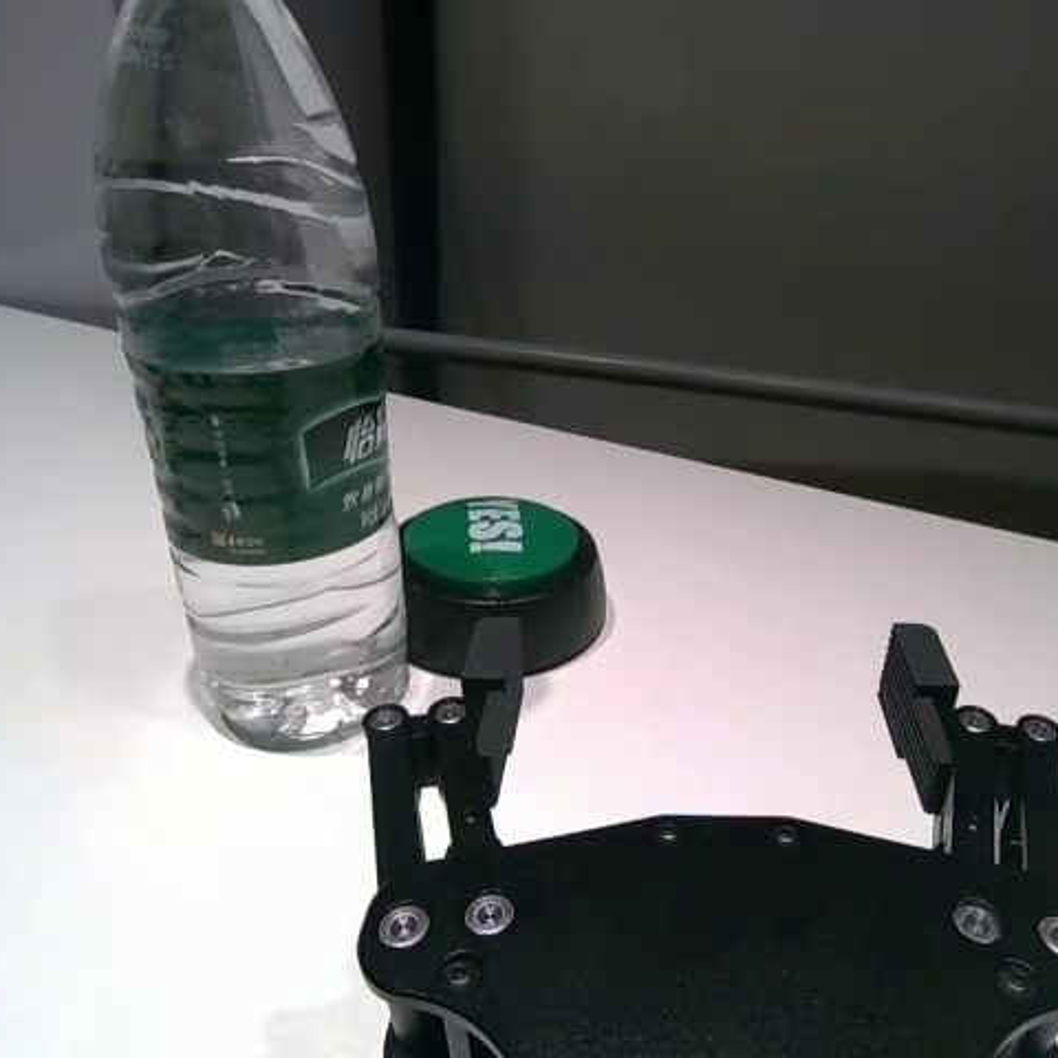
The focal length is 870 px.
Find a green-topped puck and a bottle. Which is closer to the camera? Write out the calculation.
Green-topped puck: at (488, 556), depth: about 27.3 cm
Bottle: at (232, 203), depth: about 17.3 cm
Compare the depths: 17.3 < 27.3
Closer: bottle
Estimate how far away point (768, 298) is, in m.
0.706
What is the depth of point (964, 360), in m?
0.675
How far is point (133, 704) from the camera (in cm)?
26.5
